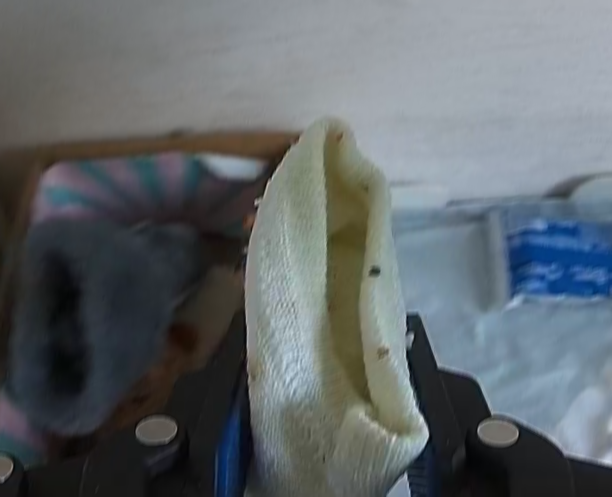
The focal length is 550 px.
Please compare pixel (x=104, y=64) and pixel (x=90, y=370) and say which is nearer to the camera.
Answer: Pixel (x=90, y=370).
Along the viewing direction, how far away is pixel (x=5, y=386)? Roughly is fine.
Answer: Approximately 23 centimetres.
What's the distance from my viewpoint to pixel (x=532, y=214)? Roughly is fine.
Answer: Approximately 37 centimetres.
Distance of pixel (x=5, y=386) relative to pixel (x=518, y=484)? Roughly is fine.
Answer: Approximately 24 centimetres.
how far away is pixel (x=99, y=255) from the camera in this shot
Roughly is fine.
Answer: Approximately 21 centimetres.
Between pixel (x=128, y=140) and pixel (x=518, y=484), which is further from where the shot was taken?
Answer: Pixel (x=128, y=140).
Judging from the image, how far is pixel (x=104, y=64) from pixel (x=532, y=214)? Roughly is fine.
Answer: Approximately 30 centimetres.
